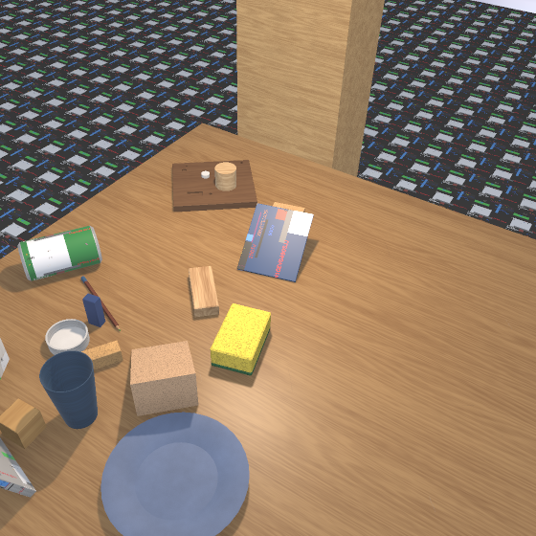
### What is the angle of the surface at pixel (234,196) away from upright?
~90 degrees.

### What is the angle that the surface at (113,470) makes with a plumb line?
~79 degrees.

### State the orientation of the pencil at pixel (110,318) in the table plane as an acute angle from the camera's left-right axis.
~54 degrees.

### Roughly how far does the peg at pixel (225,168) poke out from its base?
~4 centimetres.

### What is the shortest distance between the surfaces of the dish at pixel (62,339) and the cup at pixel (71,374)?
~8 centimetres.

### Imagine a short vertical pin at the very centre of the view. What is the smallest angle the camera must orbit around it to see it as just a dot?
~47 degrees.

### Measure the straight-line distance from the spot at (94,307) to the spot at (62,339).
~7 centimetres.

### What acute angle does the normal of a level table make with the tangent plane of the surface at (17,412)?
~90 degrees.

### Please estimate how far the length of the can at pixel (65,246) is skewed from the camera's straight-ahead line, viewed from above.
~64 degrees.

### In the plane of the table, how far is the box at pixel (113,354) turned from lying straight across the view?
~25 degrees.

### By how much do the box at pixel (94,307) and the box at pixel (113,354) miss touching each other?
~5 centimetres.

